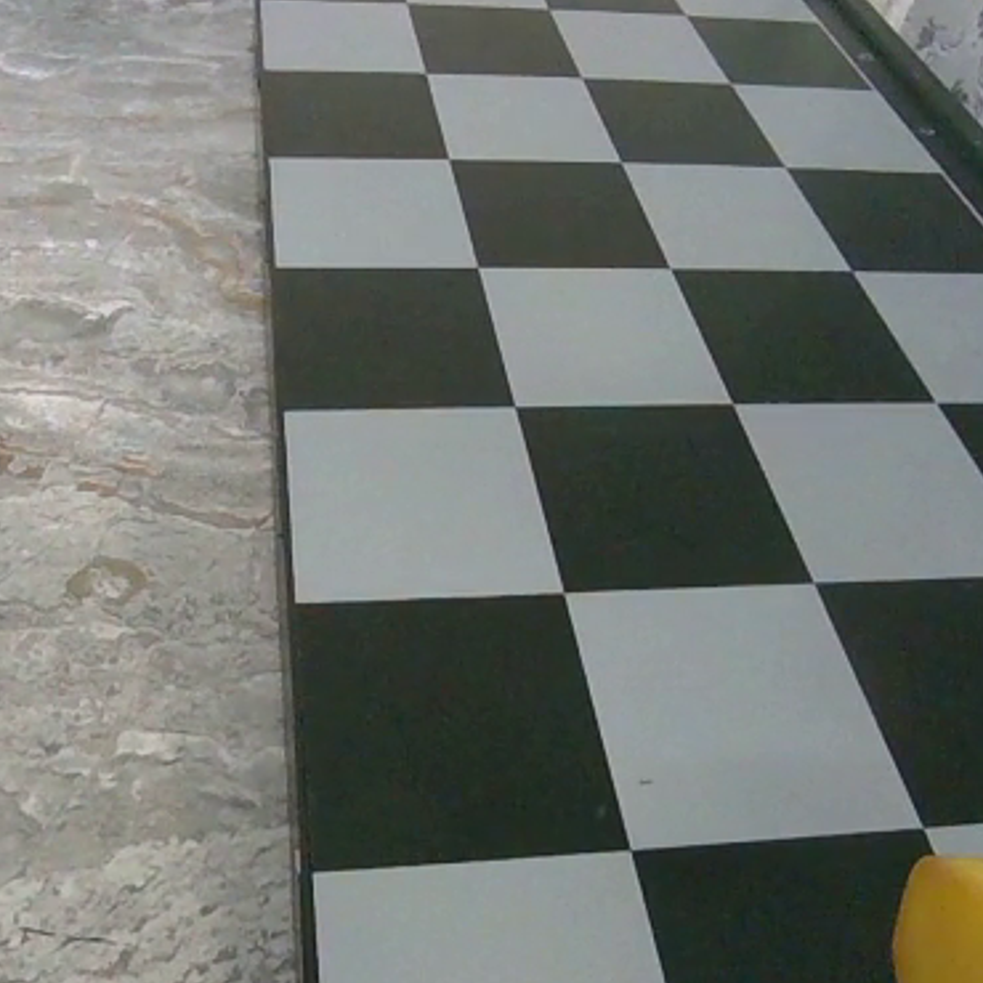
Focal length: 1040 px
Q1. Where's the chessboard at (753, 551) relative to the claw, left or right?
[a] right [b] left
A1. [a]

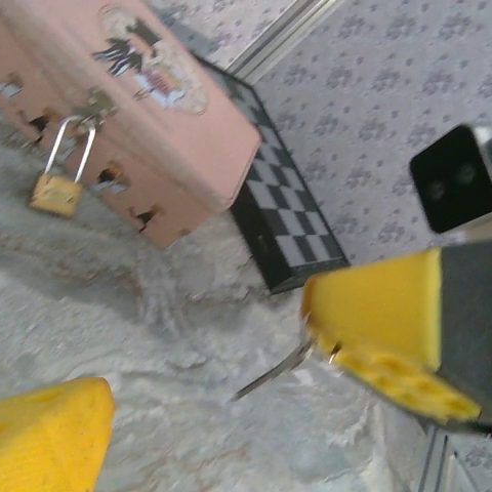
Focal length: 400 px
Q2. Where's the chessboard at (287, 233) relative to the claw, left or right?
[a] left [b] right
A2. [a]

